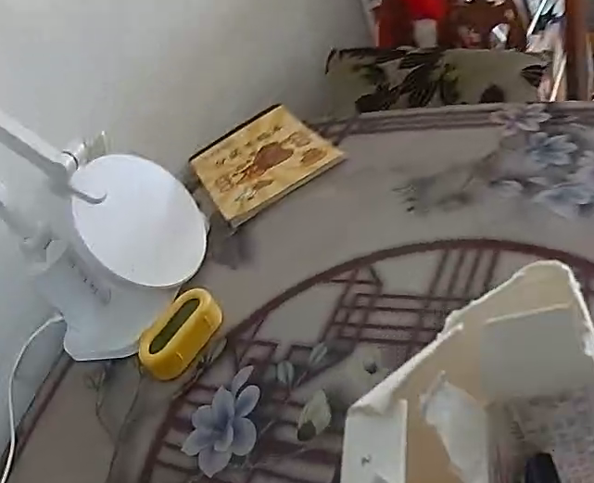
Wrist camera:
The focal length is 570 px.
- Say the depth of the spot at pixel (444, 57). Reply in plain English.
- Somewhere near 804 millimetres.
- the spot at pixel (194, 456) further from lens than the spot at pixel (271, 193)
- No
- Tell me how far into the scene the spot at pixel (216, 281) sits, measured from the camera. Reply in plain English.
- I'd estimate 575 millimetres.
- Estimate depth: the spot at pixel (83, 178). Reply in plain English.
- Roughly 539 millimetres from the viewpoint.
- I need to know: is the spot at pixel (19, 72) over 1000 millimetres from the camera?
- No
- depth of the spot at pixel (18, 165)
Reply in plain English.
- 573 millimetres from the camera.
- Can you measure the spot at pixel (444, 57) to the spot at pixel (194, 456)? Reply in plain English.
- Roughly 655 millimetres in a straight line.
